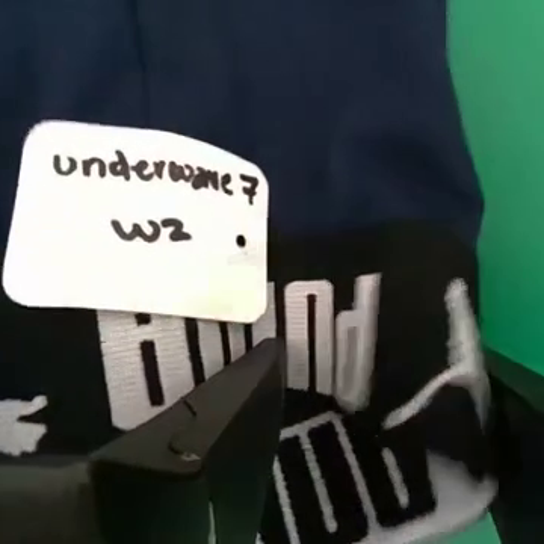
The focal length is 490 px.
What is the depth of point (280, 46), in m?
0.11
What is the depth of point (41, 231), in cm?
9.9
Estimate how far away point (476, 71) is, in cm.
11.3
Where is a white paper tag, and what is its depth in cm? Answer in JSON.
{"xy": [142, 212], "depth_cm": 10.2}
